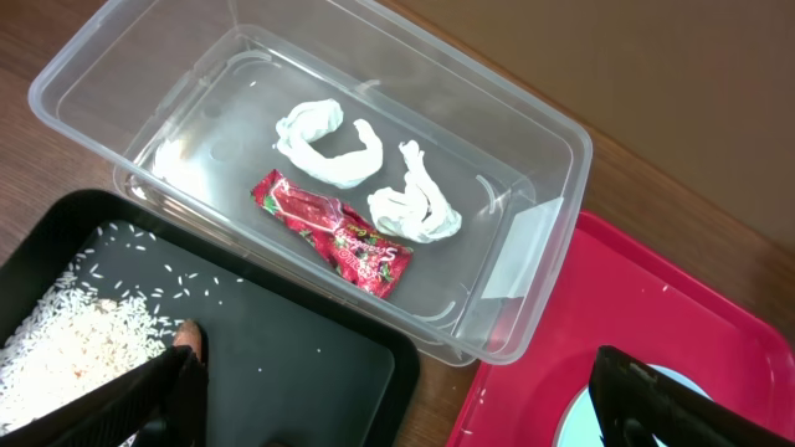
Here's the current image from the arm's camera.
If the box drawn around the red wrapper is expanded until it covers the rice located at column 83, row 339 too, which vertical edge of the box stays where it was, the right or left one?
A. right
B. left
A
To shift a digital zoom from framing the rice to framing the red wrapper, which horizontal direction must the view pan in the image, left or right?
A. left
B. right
B
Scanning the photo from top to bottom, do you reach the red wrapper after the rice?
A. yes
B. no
B
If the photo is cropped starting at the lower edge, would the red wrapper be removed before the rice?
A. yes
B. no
B
